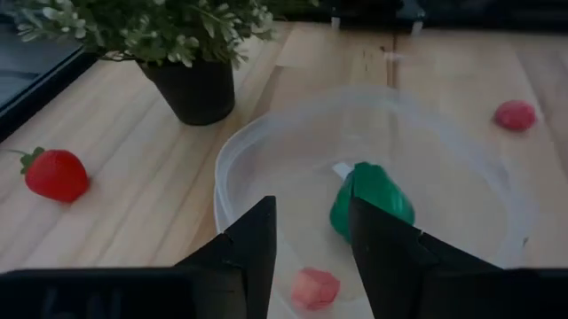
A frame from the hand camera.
<question>With image x growing to the right, if the target is the red toy fruit near (54, 171) and the gripper is at the bushy green potted plant near (180, 35), is the error (target x minus gripper x) negative or positive?</question>
<answer>negative</answer>
<question>After mirroring the image left-to-right, is the red toy fruit near (54, 171) on the left or right side?</question>
<answer>right</answer>
<question>If this image were a map with north pointing up, which of the red toy fruit near (54, 171) or the bushy green potted plant near (180, 35) would lie further north?</question>
<answer>the bushy green potted plant</answer>
